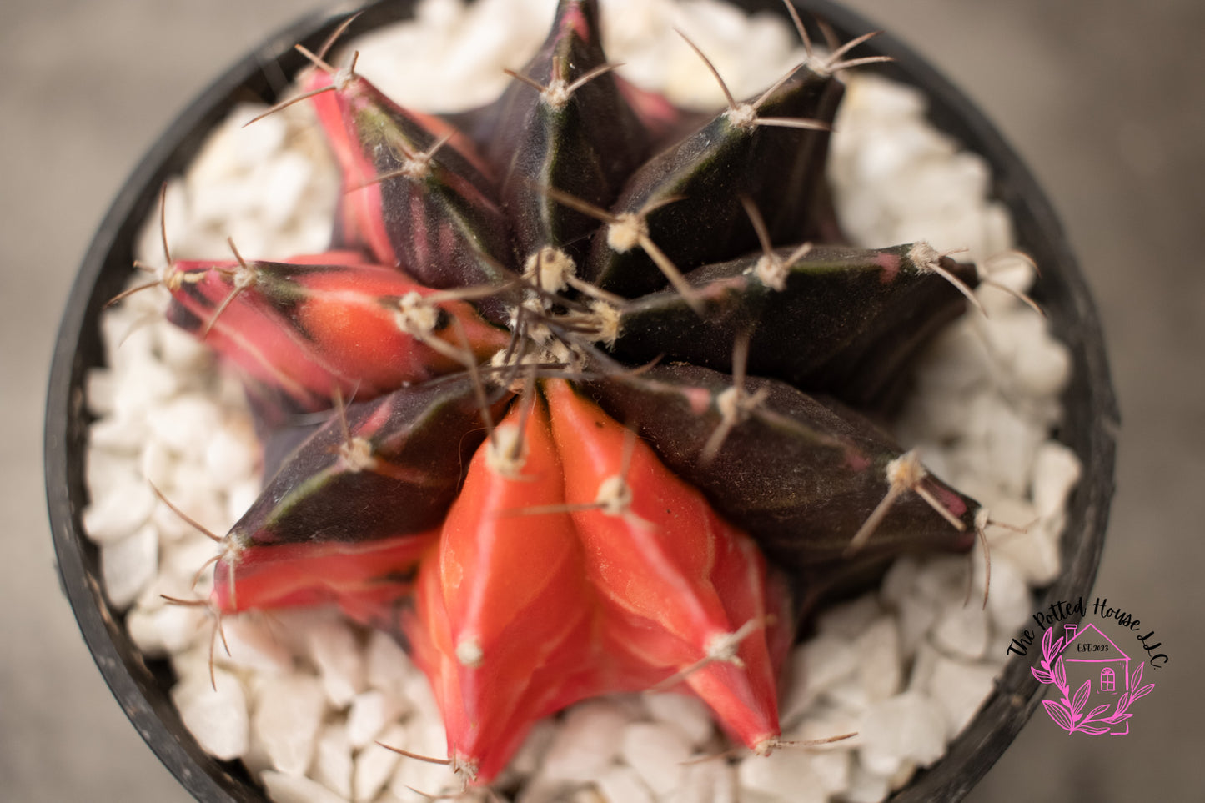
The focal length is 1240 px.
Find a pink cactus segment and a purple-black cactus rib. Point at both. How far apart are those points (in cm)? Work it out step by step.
Pink cactus segment: pixel (669, 568), depth ≈ 7.5 cm
Purple-black cactus rib: pixel (787, 469), depth ≈ 7.6 cm
Difference in the image plane ≈ 0.9 cm
Depth difference = 7.6 − 7.5 = 0.1 cm
Straight-line distance = √(difference in the image plane² + depth difference²) = √(0.9² + 0.1²) = 0.9 cm
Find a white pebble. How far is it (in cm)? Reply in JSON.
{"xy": [289, 721], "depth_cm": 9.2}
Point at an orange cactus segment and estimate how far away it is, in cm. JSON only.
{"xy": [508, 602], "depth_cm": 7.6}
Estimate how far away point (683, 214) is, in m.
0.080
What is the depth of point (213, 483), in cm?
10.0
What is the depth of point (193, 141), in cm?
10.9
